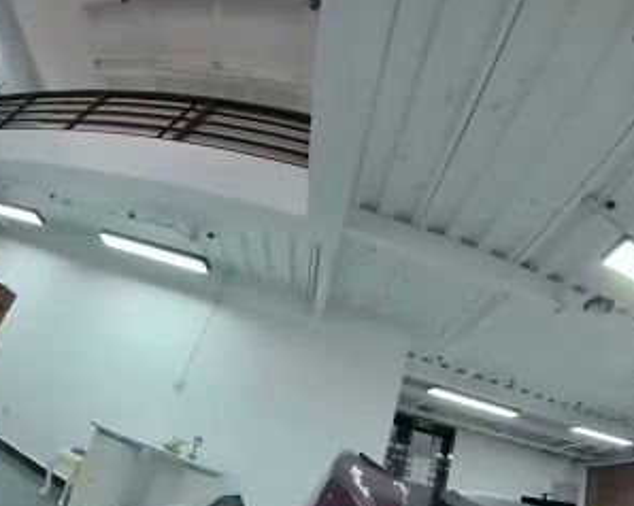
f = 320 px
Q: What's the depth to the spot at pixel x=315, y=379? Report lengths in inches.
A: 107.0 in
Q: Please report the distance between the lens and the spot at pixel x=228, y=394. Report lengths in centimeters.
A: 258.6 cm
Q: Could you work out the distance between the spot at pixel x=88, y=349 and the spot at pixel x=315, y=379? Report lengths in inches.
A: 89.7 in
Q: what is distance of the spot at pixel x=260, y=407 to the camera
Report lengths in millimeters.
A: 2537 mm
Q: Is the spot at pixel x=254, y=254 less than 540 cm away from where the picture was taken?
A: yes
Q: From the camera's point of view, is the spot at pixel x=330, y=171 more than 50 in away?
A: yes
